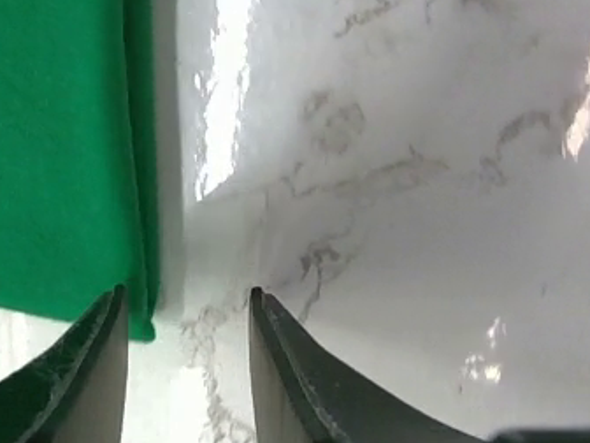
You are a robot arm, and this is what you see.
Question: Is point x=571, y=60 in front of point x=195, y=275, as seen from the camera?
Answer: Yep

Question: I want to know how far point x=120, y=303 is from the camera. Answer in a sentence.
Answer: The distance between the camera and point x=120, y=303 comes out to 13.5 cm.

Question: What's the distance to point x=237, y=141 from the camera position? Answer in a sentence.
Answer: Along the camera's viewing axis, point x=237, y=141 is 14.3 cm out.

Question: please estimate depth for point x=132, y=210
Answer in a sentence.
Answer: Measured from the camera, point x=132, y=210 is 14.8 cm away.

